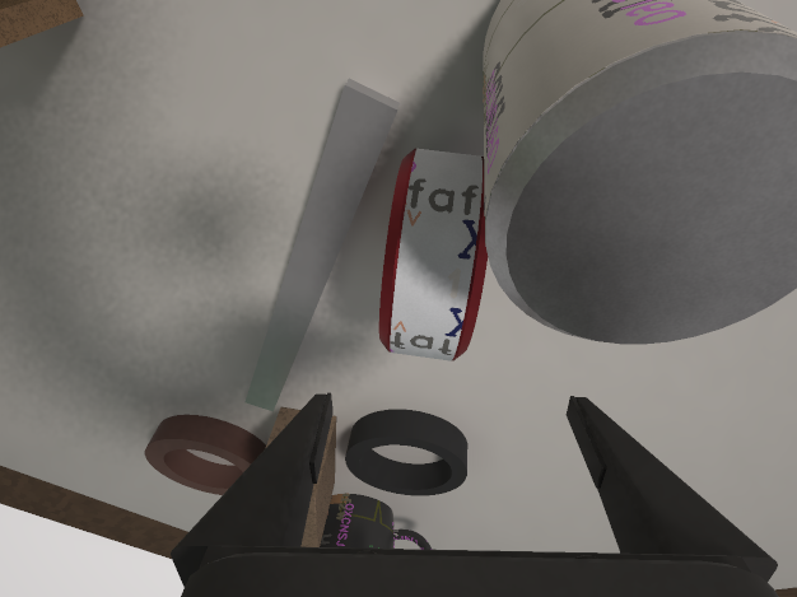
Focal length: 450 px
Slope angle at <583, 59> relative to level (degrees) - 90°
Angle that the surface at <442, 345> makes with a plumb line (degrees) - 78°
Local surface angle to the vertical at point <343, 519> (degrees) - 8°
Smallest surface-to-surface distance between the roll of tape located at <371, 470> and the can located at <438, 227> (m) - 0.143 m
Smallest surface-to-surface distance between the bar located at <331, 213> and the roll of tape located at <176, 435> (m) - 0.057 m
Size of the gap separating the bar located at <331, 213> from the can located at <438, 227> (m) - 0.013 m
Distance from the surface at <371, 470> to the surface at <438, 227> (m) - 0.298 m
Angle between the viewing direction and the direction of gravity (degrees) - 44°
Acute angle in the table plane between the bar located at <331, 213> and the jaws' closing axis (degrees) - 66°
